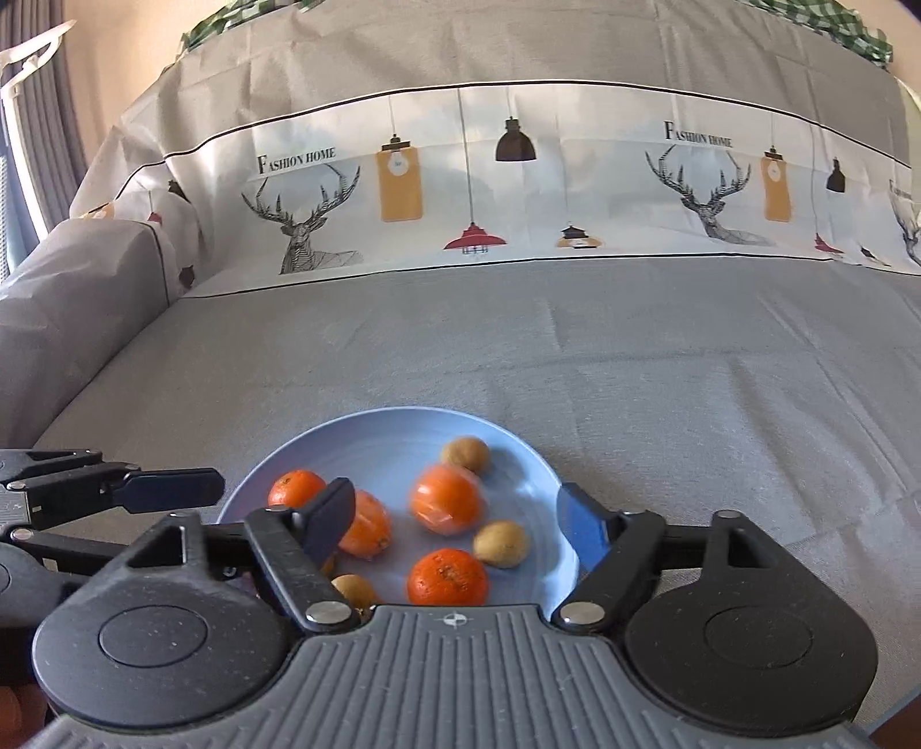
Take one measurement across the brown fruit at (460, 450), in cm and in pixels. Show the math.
Real size ≈ 2.7 cm
Opposite edges: (445, 445), (489, 459)
Size in pixels = √((489 − 445)² + (459 − 445)²) = 46 px
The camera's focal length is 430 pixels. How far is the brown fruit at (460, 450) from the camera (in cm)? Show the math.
Distance from the camera = focal length × real size / size in pixels = 430 × 2.7 / 46 = 25.2 cm
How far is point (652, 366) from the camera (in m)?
0.325
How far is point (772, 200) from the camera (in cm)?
51.2
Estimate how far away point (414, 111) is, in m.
0.514
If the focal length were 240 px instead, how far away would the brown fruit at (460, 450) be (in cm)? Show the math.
Distance from the camera = focal length × real size / size in pixels = 240 × 2.7 / 46 = 14.1 cm
